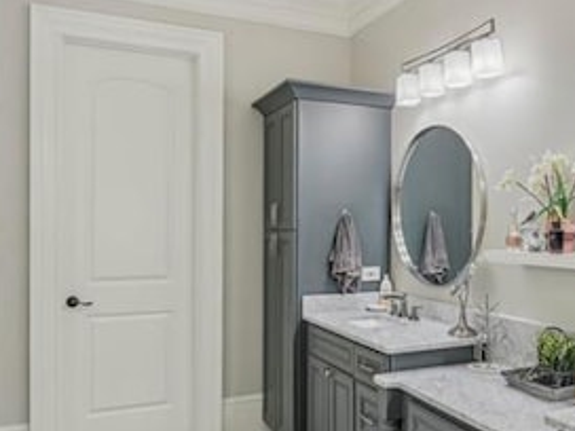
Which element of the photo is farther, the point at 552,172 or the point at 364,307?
the point at 364,307

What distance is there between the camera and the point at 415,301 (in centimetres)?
328

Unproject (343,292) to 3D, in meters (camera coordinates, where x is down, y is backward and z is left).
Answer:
(0.43, -3.48, -0.33)

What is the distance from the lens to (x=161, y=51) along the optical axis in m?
3.88

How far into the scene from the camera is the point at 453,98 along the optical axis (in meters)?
2.99

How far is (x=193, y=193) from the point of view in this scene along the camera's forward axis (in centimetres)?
396

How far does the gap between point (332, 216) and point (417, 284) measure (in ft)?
1.99

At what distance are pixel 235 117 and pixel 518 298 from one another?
86.3 inches

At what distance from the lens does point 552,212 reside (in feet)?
7.15

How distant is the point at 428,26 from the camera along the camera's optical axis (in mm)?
3248

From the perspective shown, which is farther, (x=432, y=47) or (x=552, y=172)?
(x=432, y=47)

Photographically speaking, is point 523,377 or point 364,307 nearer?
point 523,377

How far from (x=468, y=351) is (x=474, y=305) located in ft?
0.83

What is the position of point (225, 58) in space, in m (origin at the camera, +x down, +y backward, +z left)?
(-0.98, -3.96, 0.36)

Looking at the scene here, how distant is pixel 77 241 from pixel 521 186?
2.50m

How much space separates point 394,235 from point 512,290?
1.06 metres

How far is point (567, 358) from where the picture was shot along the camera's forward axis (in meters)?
2.11

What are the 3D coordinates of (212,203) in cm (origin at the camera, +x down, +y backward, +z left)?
(-7, -387, 43)

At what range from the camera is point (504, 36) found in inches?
103

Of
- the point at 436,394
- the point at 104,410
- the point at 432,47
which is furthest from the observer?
the point at 104,410

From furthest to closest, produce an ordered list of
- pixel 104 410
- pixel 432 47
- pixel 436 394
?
pixel 104 410 → pixel 432 47 → pixel 436 394

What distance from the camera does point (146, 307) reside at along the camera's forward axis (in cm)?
389

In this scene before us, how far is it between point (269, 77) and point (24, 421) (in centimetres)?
244
